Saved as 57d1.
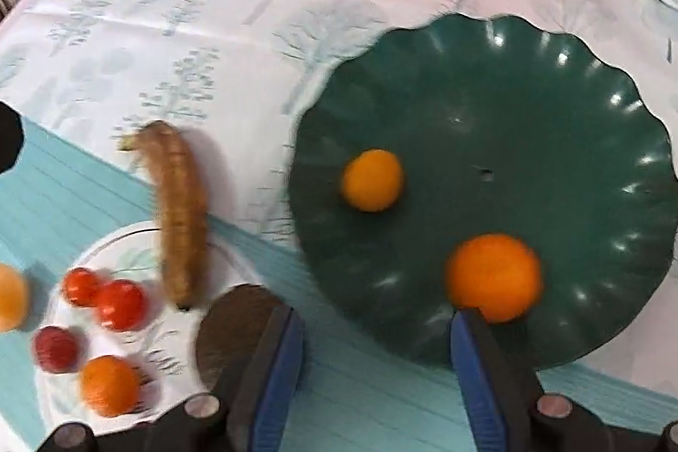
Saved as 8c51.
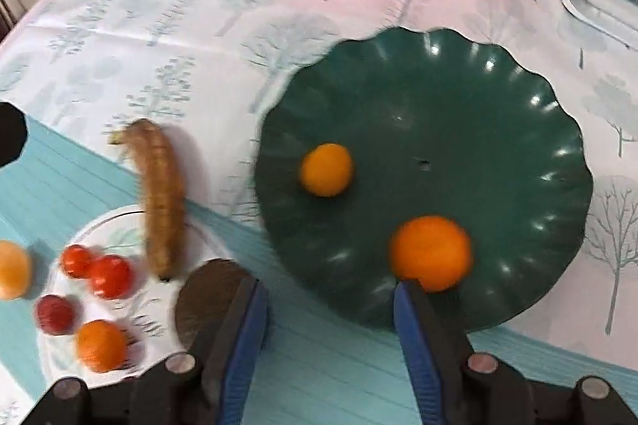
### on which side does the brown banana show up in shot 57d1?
left

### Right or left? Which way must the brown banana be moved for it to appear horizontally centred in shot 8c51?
right

